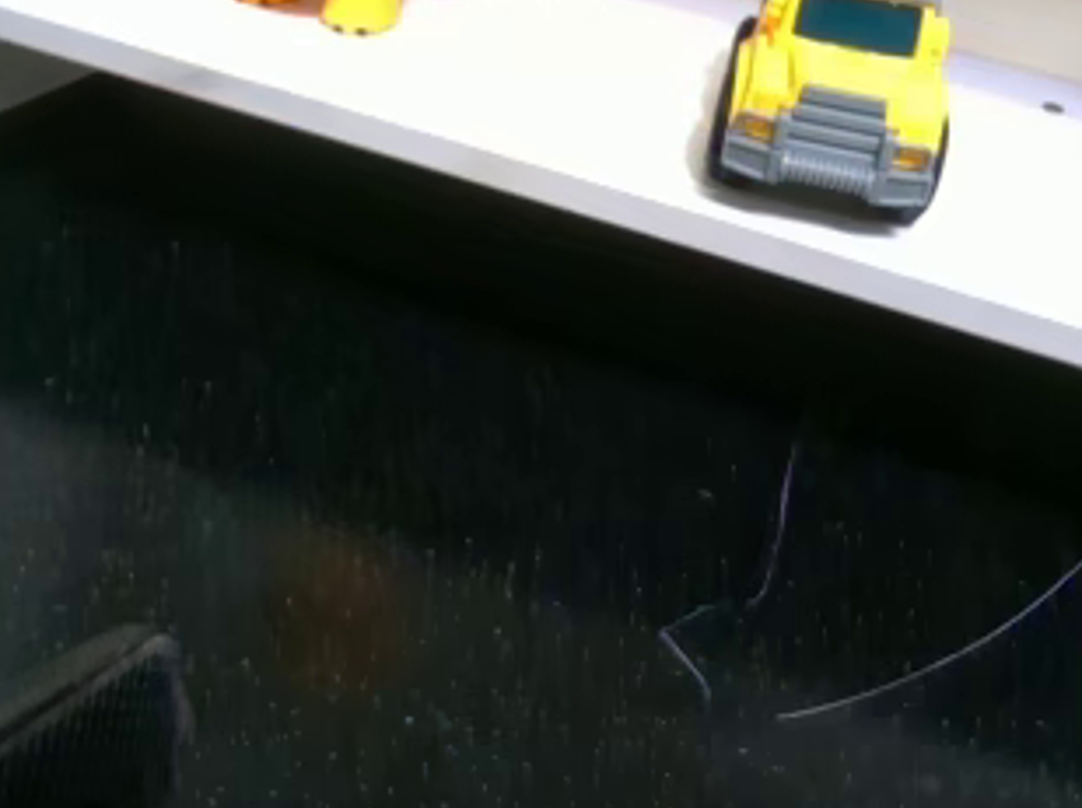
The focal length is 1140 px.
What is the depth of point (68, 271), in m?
0.40
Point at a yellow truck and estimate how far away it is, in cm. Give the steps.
Pixel: (835, 89)
Edge pixels: (740, 29), (942, 72)
Size in pixels = sqrt((942 - 740)^2 + (72 - 29)^2) = 207 px
Actual size: about 5.7 cm
Distance from the camera = focal length * actual size / size in pixels = 1140 * 5.7 / 207 = 31.4 cm
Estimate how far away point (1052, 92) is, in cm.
43.6
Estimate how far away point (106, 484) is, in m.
0.32
